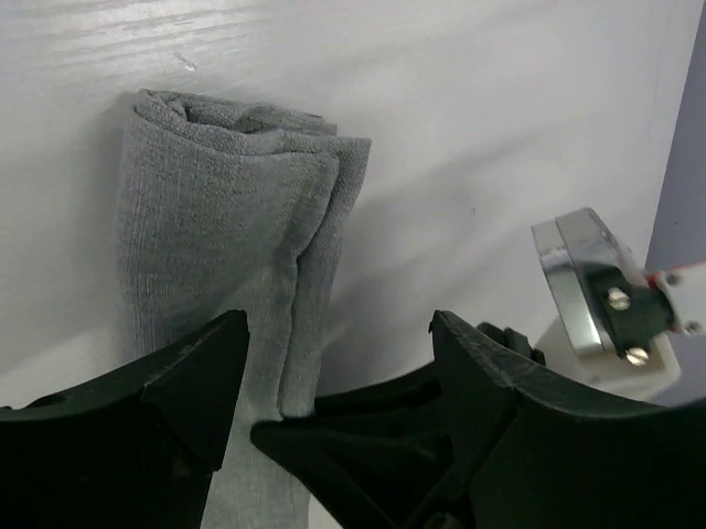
How far is the point at (62, 146) from me, looking through this camera?
A: 8.4cm
B: 12.8cm
Answer: B
I need the actual distance from the point at (444, 274) to the point at (268, 24), not the on-screen one.
A: 16.7cm
B: 5.2cm
C: 29.9cm
D: 9.3cm
Answer: A
What's the 3D distance the point at (542, 17) to the point at (434, 51)?
A: 4.4cm
B: 8.6cm
C: 16.5cm
D: 2.3cm
Answer: B
Checking: how far is the point at (286, 20) from my camera right now?
A: 32.0cm
B: 66.2cm
C: 137.0cm
D: 15.5cm
Answer: D
Give me the range from the camera to the point at (444, 274).
A: 18.8cm
B: 26.4cm
Answer: B
For this photo, is the point at (268, 24) or the point at (542, 17) closer to the camera?
A: the point at (268, 24)
B: the point at (542, 17)
Answer: A
how far away is the point at (591, 311) from the camera in this shot
A: 13.5cm
B: 8.9cm
Answer: A
If I'm looking through this camera, how far away is the point at (434, 51)?
A: 20.0cm
B: 32.0cm
Answer: A
